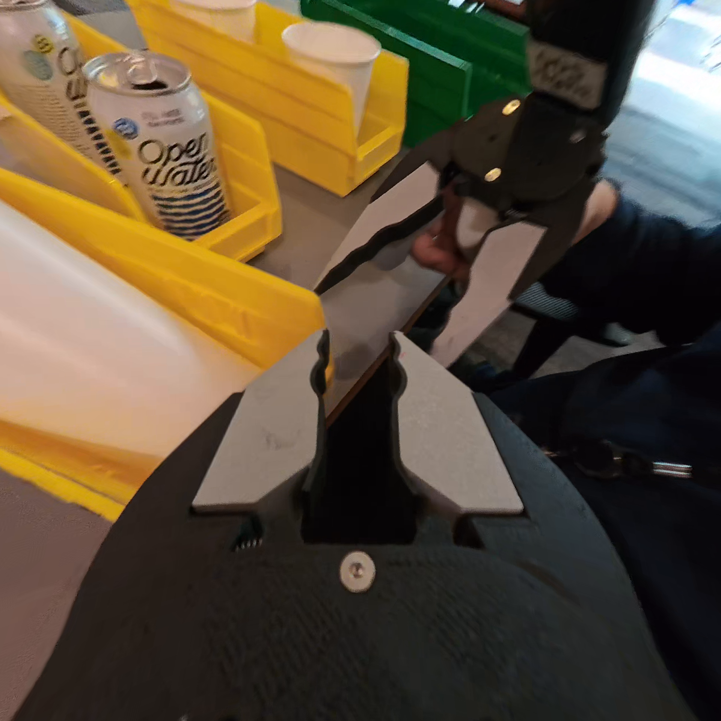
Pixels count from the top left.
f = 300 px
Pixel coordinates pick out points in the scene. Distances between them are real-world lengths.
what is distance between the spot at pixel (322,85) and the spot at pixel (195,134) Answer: Around 5.6 inches.
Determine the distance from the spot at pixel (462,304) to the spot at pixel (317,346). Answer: My estimate is 3.3 inches.
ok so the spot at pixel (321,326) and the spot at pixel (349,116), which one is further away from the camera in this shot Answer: The spot at pixel (349,116) is farther.
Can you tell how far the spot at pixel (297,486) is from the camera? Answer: It's about 2.7 inches away.
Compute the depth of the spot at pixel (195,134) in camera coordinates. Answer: The camera is 7.5 inches from the spot at pixel (195,134).
